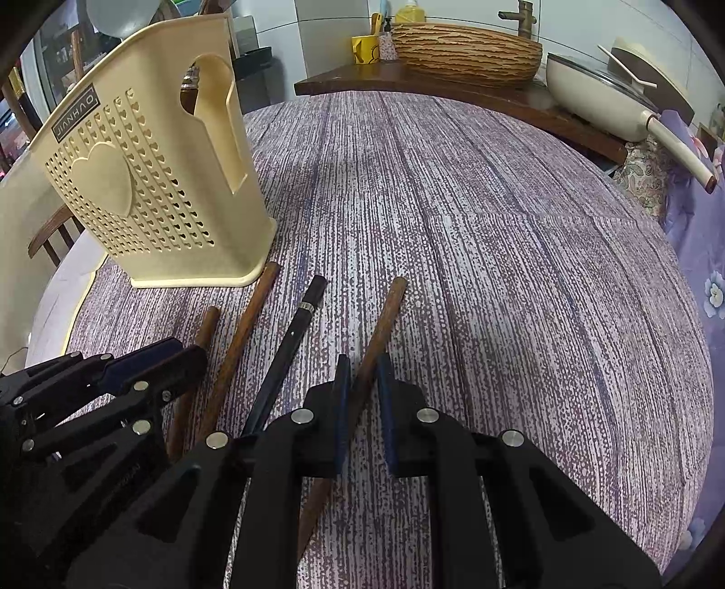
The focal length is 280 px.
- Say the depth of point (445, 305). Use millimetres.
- 144 millimetres
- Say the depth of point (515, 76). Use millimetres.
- 393 millimetres
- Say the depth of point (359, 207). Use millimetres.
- 196 millimetres
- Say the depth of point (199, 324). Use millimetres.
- 149 millimetres
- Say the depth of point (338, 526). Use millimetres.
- 86 millimetres
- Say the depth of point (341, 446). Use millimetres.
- 71 millimetres
